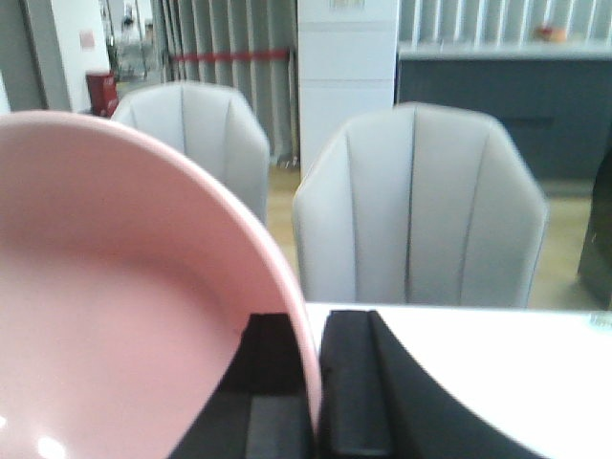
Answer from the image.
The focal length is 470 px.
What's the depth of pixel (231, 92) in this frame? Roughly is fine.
1.5 meters

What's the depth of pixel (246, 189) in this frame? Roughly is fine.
1.4 meters

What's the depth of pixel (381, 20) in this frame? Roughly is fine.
2.7 meters

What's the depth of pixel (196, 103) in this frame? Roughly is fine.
1.4 meters

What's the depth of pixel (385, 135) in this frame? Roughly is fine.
1.0 meters

